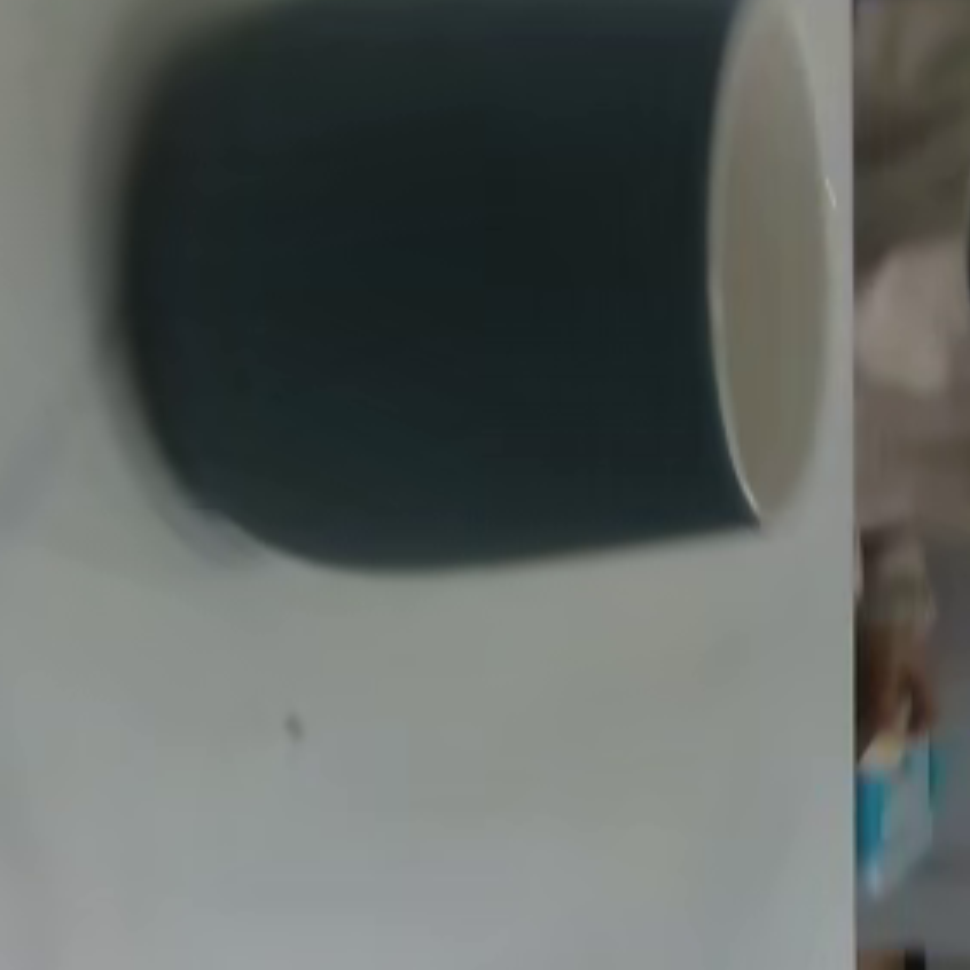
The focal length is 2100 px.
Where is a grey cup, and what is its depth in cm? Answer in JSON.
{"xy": [417, 263], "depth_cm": 28.3}
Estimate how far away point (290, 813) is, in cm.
36.1
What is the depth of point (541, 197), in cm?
27.6
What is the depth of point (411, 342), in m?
0.285
